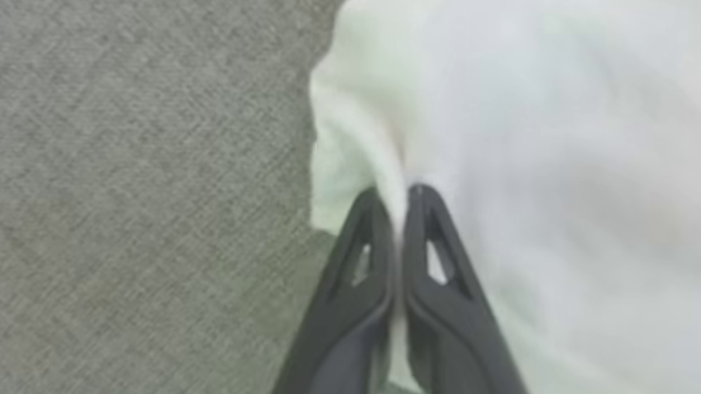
1. camera to the spot at pixel x=445, y=153 distance pls
0.092 meters.
2. What distance is the spot at pixel x=695, y=351 from the camera at?
0.096 meters.
3. Measure the spot at pixel x=630, y=212 to the spot at pixel x=445, y=153, straight line.
0.030 meters.
4. From the spot at pixel x=302, y=66, how far is the spot at pixel x=218, y=25?
0.014 meters.
